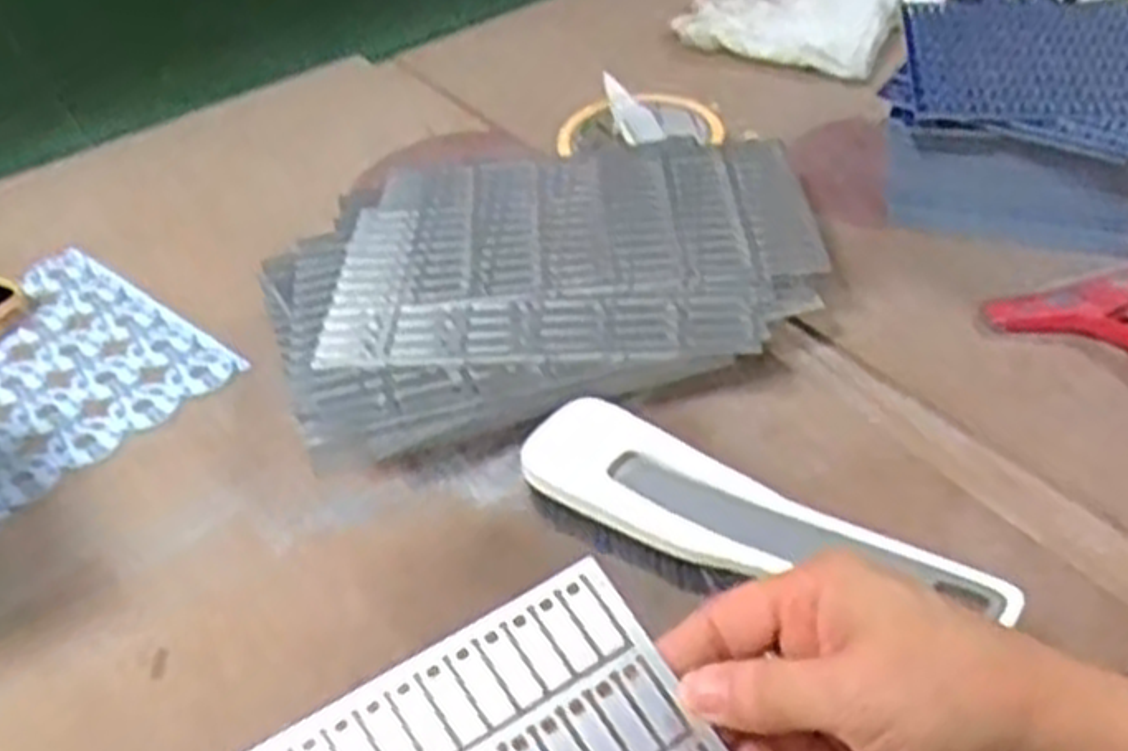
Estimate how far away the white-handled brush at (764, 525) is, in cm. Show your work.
Edges: (547, 415), (1014, 625)
Actual size across the view ~ 19.2 cm
Size in the image = sqrt((1014 - 547)**2 + (625 - 415)**2) = 512 px
Focal length ~ 1200 px
Depth = focal length * actual size / size in the image = 1200 * 19.2 / 512 = 45.0 cm
